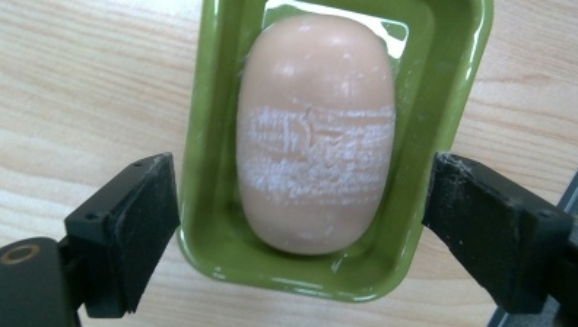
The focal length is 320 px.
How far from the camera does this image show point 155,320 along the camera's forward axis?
0.174 m

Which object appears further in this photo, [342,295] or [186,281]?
[186,281]

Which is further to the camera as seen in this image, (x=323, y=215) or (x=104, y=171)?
(x=104, y=171)

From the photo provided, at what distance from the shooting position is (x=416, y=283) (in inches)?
6.71

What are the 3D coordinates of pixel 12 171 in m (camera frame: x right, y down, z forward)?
(-0.132, 0.004, 0.149)

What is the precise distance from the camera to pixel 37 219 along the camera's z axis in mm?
157

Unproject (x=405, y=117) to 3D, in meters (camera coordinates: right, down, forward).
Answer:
(0.049, -0.019, 0.135)

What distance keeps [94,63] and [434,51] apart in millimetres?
140

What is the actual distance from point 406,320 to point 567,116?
0.129 m

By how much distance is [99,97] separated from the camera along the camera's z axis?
13.8 centimetres

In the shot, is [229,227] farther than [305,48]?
Yes

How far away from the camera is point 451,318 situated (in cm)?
17.6

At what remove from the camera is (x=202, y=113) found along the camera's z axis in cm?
10.5

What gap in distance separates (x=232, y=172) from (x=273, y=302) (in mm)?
83

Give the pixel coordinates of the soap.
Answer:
(316, 132)

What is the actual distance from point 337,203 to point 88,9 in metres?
0.128

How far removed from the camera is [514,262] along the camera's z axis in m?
0.067

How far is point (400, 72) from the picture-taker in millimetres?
131
